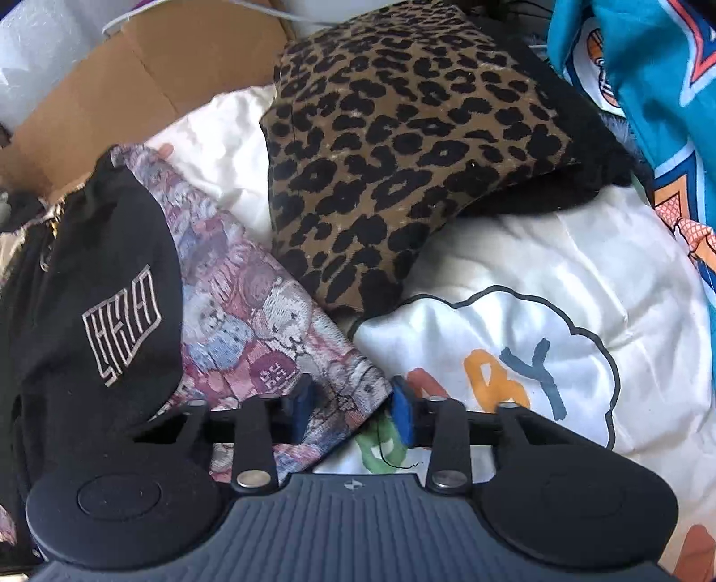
The distance from the camera to the point at (193,421) is 75 mm.
Comparing how far the point at (501,154) and the point at (335,205) are from the camera, the nearer is the point at (501,154).
In this image, the depth of the point at (387,105) is roughly 189 mm.
Weighing the point at (473,114) against the point at (206,122) for camera distance, the nearer is the point at (473,114).
In the real scene, the point at (193,421) and the point at (327,440) are separated by 88 mm, point to point.
As the crow flies, the point at (473,114) to the point at (387,105) is 55 mm.
The depth of the point at (327,440) is 151 mm.
